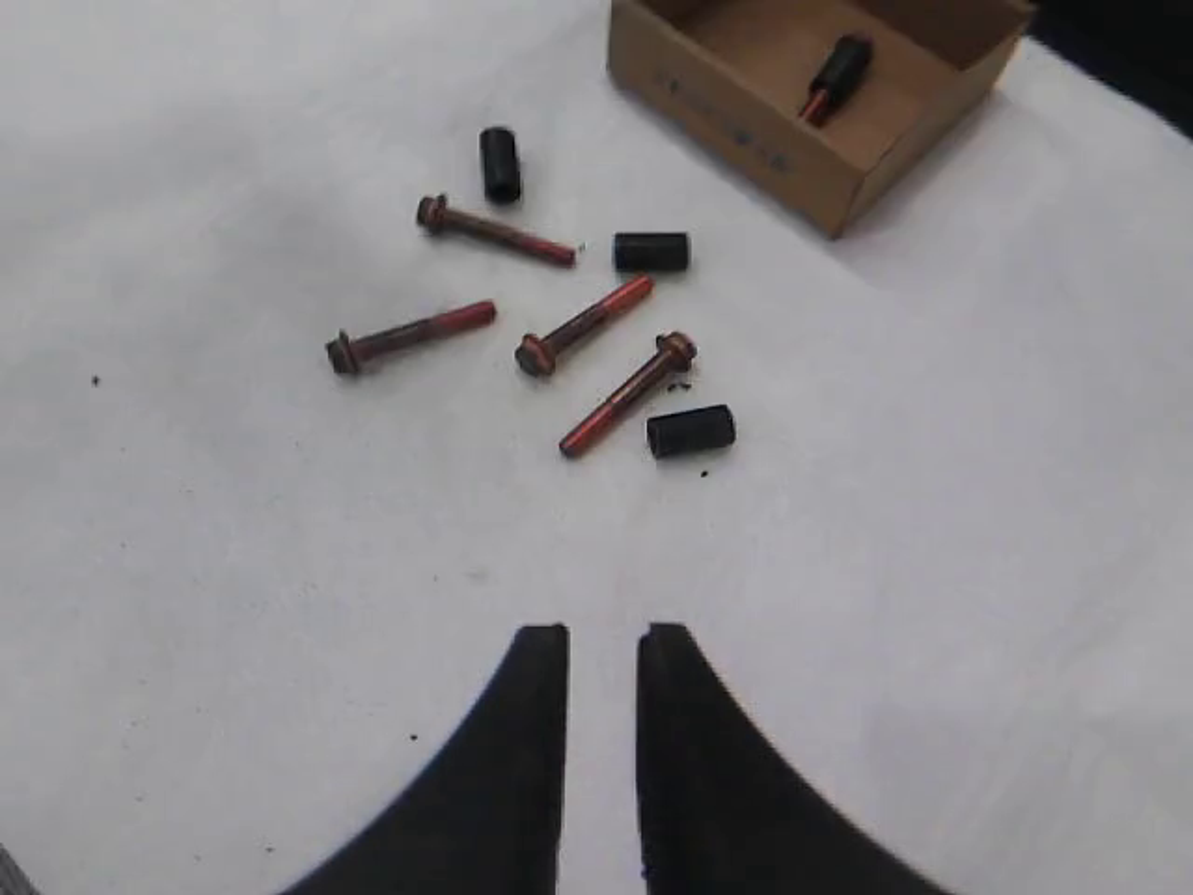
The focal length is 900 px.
Could you tell me whether the loose sleeve at column 690, row 431 would fit into a gap 40 mm wide?
(1) No
(2) Yes
=> 2
How far away does the loose sleeve at column 690, row 431 sit from the point where this was shot?
(1) 637 mm
(2) 380 mm
=> 2
Could you tell me how long the loose sleeve at column 690, row 431 is in the real world?
(1) 38 mm
(2) 19 mm
=> 1
